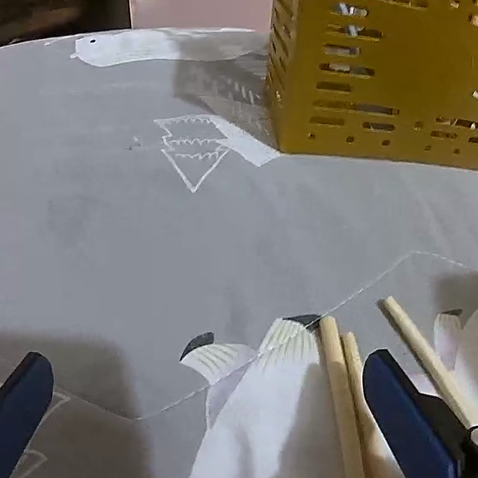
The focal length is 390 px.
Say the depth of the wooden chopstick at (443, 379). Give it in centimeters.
12.2
